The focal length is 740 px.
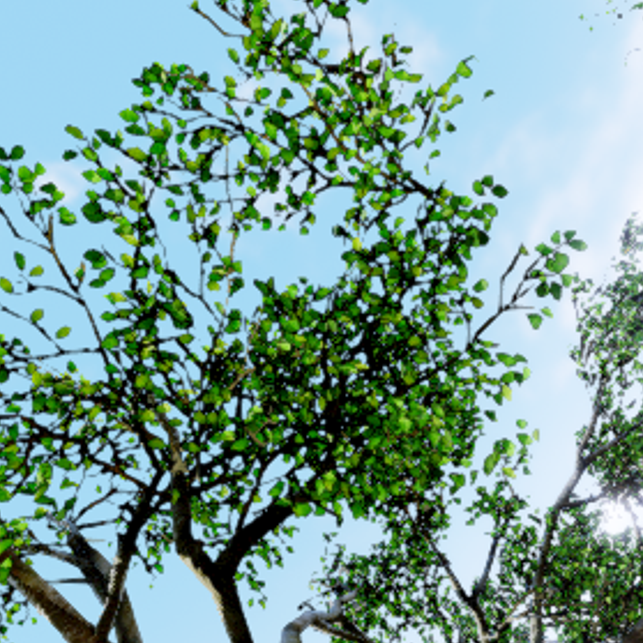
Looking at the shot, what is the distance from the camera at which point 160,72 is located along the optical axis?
6.49 m

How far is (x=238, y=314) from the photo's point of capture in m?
6.04

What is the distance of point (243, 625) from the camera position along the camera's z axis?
19.3ft

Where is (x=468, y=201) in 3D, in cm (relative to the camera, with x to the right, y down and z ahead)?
(109, -86, 532)

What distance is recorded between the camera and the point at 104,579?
7.82 metres

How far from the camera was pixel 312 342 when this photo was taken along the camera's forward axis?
574cm

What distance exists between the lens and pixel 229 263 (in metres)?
5.15

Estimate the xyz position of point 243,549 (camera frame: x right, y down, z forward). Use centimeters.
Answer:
(-63, 193, 620)

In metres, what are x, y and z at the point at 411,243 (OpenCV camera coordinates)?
(0.79, -0.65, 6.24)

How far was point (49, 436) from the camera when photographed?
5.59 meters

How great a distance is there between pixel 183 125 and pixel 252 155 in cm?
72

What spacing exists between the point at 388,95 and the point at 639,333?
11.1 metres

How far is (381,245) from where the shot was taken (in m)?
5.60

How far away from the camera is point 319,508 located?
5496 millimetres
